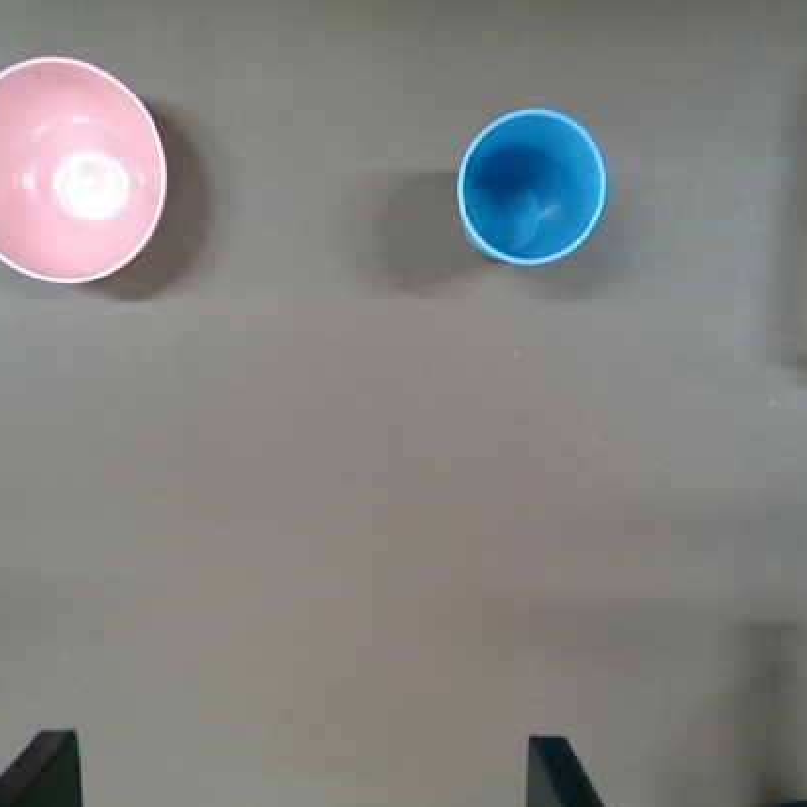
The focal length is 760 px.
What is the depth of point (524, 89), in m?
0.512
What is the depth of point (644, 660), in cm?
58.5
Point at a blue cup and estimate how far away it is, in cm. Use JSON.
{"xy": [534, 168], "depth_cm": 48.7}
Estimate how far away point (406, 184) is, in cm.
52.5
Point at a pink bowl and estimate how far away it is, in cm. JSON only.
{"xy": [62, 172], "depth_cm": 51.8}
